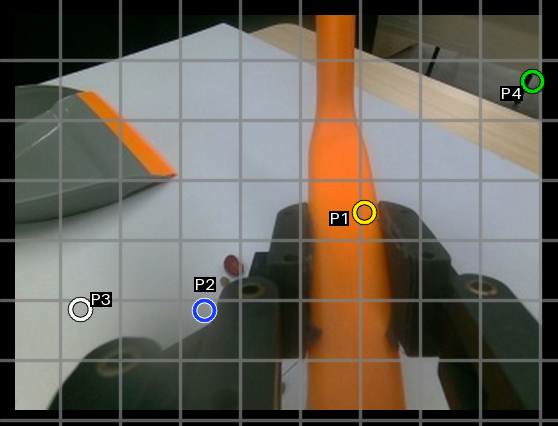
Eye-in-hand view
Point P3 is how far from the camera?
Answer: 200 mm
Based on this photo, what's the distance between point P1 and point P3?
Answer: 175 mm
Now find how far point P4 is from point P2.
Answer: 1832 mm
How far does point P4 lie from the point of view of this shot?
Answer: 1465 mm
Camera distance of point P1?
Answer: 92 mm
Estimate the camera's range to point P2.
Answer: 190 mm
